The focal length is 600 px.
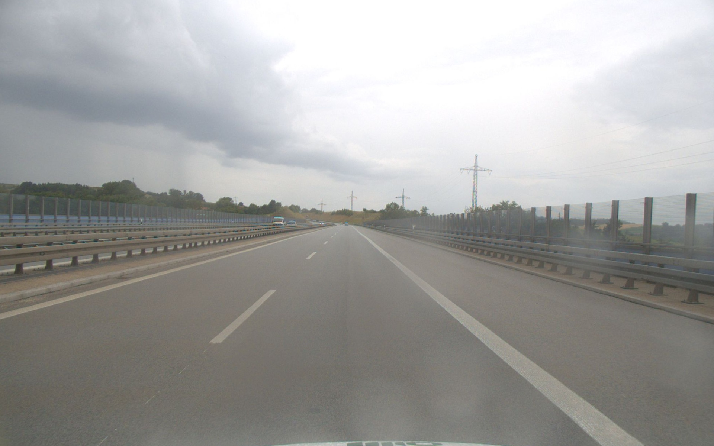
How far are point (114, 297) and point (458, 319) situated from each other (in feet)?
21.9

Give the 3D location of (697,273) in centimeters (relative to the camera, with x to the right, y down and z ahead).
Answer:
(627, 97, 1126)

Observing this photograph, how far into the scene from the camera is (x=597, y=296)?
13.0 m

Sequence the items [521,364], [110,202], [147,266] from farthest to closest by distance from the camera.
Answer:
[110,202]
[147,266]
[521,364]

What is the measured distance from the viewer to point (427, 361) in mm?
6697

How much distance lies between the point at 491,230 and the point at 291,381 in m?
29.4

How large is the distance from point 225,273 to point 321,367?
38.4 ft

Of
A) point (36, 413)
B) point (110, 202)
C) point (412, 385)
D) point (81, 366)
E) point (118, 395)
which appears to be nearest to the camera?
point (36, 413)

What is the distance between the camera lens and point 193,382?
5.64m

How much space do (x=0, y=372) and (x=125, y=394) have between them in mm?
1654

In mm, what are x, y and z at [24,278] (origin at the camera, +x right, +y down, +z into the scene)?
(-7194, 1197, 12759)

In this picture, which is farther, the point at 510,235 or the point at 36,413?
the point at 510,235

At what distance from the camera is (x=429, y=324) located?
29.7 feet

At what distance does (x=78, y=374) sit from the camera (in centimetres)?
591

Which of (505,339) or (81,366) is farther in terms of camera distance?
(505,339)

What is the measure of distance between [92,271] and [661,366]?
43.4ft

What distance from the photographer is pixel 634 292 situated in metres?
13.0

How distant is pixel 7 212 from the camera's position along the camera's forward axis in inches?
1537

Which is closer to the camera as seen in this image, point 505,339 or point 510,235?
point 505,339

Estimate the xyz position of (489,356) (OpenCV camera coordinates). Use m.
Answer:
(1.47, 1.51, 6.95)

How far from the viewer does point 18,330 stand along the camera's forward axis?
26.3ft

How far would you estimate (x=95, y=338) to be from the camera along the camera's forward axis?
25.0 feet

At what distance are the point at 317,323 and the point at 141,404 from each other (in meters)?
4.25
